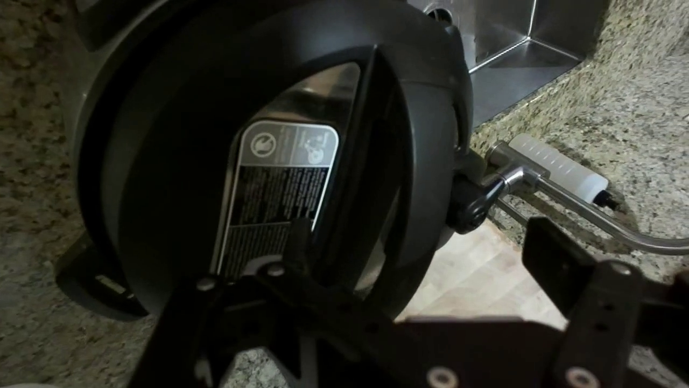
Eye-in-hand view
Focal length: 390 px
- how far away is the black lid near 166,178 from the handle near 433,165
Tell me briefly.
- About 11.6 cm, straight-line.
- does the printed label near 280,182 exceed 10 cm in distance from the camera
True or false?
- true
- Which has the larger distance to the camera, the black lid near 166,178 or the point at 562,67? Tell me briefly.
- The point at 562,67 is farther.
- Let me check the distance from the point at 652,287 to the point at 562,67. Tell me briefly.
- approx 79.4 cm
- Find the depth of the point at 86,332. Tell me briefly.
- It's about 47.7 cm away.
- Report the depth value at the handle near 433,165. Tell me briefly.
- That's 17.4 cm.
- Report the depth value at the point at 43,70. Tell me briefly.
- I'd estimate 30.9 cm.
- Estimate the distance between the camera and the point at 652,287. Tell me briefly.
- The point at 652,287 sits about 11.6 cm away.
